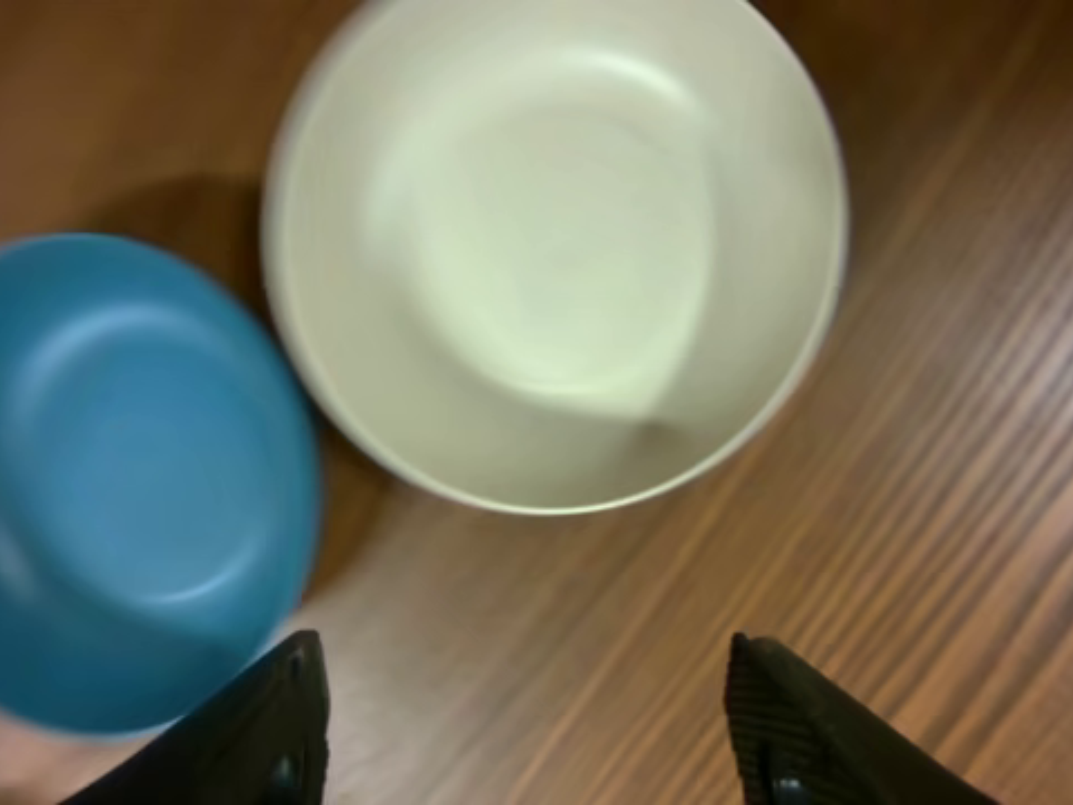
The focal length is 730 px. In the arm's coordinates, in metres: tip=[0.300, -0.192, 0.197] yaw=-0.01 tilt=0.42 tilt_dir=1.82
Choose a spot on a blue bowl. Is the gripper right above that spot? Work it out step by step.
Blue bowl: at (92, 470)
Going straight down, the gripper lands at: (601, 488)
Offset right in the image: about -0.236 m
Offset up in the image: about -0.003 m
Image right, in the arm's axes = (cos(yaw), sin(yaw)) = (cos(-0.01), sin(-0.01)) = (1.000, -0.010)
Image up, in the arm's axes = (-sin(yaw), cos(yaw)) = (0.010, 1.000)
Move = offset right * image right + offset up * image up = -0.236 * (1.000, -0.010) + (-0.003) * (0.010, 1.000) = (-0.236, -0.001) m
New position = tip + move = (0.300, -0.192) + (-0.236, -0.001) = (0.064, -0.193) m
Distance to move = sqrt((-0.236)^2 + (-0.001)^2) = 0.236 m
Lined up (within 0.02 m)? 0.236 >= 0.02, so no
